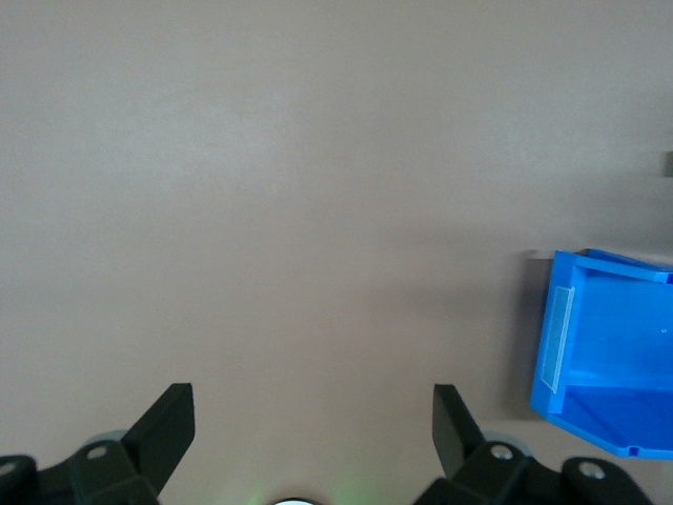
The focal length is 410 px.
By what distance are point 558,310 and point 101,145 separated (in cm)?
70.0

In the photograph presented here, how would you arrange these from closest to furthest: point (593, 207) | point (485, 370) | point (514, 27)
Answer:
point (514, 27) < point (593, 207) < point (485, 370)

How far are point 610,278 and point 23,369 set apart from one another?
936 mm

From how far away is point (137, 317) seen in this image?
2.088ft

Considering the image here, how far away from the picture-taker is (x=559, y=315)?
570mm

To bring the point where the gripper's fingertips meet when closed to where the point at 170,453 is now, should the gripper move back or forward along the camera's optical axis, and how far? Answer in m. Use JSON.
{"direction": "back", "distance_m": 0.032}

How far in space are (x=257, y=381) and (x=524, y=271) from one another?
17.70 inches

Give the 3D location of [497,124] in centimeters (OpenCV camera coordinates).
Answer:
(22.4, -18.8, 57.5)

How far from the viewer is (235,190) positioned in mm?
598

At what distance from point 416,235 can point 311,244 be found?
0.157 metres

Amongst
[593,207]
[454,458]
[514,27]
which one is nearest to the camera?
[454,458]

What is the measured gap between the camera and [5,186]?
603mm

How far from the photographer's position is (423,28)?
1.816 ft

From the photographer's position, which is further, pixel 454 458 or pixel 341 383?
pixel 341 383

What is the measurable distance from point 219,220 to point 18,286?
0.338 m

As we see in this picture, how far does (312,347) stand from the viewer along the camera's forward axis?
64.1 cm

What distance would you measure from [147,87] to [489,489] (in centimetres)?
64.2

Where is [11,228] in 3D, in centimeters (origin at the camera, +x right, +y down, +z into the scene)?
(-49.9, -4.3, 61.4)

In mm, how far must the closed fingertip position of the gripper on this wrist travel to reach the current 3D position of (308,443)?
566

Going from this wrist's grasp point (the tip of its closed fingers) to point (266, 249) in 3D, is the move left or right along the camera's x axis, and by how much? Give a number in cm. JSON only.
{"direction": "left", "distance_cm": 10.0}

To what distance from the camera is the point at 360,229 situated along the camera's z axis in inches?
23.85

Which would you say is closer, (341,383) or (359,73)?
(359,73)

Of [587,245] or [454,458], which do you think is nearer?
[454,458]

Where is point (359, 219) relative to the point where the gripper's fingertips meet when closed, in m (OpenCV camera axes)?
(0.039, -0.118, 0.439)

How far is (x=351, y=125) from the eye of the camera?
579mm

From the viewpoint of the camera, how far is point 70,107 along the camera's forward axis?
0.580 meters

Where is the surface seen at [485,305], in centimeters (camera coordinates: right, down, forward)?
(22.3, 7.5, 62.4)
